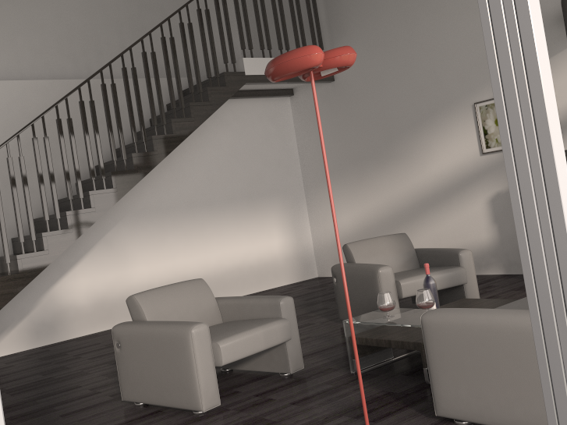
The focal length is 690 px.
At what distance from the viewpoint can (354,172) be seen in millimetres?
9334

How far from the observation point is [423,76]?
8227 mm

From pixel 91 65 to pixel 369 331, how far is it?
251 inches

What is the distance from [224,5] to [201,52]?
2.18m

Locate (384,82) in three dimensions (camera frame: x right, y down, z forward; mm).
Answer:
(1275, -1642, 8708)

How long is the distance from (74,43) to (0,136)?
7.36 feet

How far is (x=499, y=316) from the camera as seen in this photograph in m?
3.07

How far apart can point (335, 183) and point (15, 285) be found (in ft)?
15.3

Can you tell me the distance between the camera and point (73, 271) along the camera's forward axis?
26.0ft

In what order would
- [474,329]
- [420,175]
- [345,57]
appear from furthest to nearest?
1. [420,175]
2. [474,329]
3. [345,57]

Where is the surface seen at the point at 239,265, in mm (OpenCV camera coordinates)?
(-593, 715, 9360)

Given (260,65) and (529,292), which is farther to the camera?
(260,65)

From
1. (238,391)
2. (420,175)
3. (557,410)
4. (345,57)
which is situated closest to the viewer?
(557,410)

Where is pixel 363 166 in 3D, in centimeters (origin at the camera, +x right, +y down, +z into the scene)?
(106, -61, 918)

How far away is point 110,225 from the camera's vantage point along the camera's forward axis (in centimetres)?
825

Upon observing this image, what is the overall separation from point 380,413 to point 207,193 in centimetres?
581

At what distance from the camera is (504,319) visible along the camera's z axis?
3049mm

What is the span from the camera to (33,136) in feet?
22.2

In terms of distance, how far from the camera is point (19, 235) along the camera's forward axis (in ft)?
21.7

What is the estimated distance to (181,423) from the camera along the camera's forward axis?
401 centimetres

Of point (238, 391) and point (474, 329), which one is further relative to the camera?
point (238, 391)

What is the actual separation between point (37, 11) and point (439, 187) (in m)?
5.65

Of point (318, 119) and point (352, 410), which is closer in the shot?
point (318, 119)
